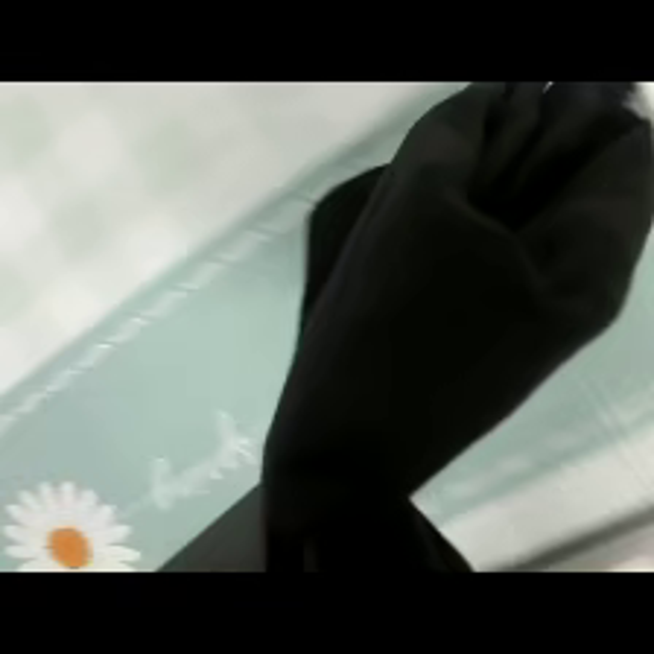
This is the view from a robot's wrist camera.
The depth of the spot at 24,418 is 553 mm.
The range from the camera to the spot at 208,424 is 516 mm.
Measured in 3D, the distance from the spot at 24,418 to the spot at 127,454 is 92 mm.
Between the spot at 620,468 and the spot at 124,445, the lens is nearest to the spot at 620,468.
The z-distance from the camera to the spot at 127,518 is 555 mm.
The spot at 194,521 is at a depth of 542 mm.
